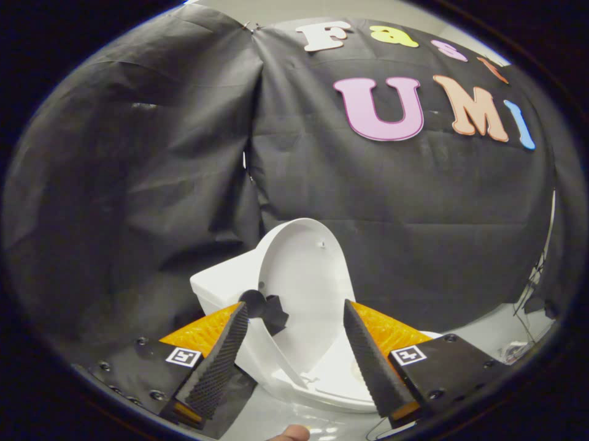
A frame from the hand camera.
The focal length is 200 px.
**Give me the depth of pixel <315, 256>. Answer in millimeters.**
478 mm.

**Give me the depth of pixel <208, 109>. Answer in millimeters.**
516 mm.

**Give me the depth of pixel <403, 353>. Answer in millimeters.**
61 mm.

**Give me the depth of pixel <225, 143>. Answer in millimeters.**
592 mm.

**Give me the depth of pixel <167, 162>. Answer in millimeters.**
435 mm.

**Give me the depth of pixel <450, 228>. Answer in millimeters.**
554 mm.

